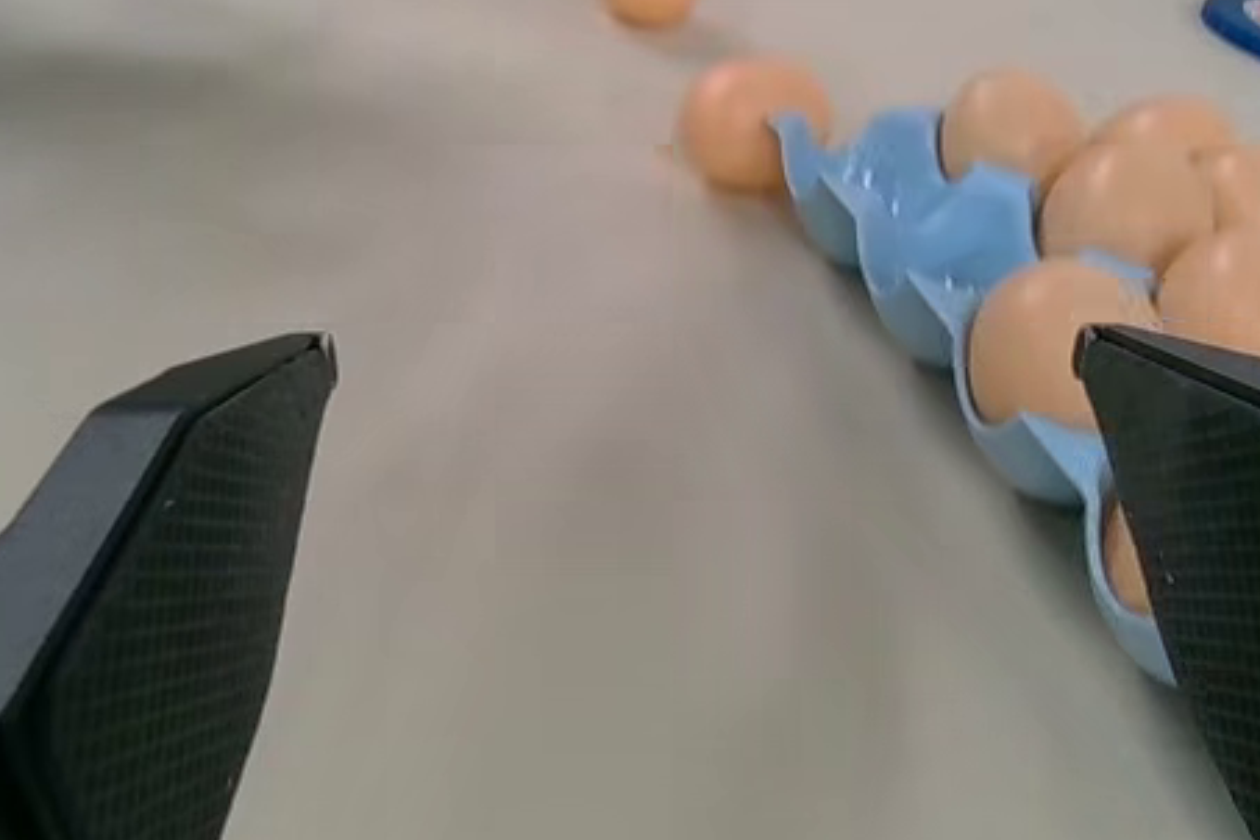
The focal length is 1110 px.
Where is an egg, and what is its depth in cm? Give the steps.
Location: (1036, 312)
Opposite edges: (1001, 421), (1100, 270)
Apparent span = √((1100 - 1001)² + (421 - 270)²) = 181 px
Physical span ≈ 3.8 cm
Distance from the camera = focal length × physical span / apparent span = 1110 × 3.8 / 181 = 23.3 cm
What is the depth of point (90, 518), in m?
0.065
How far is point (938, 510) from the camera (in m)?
0.234
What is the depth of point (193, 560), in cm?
7.2
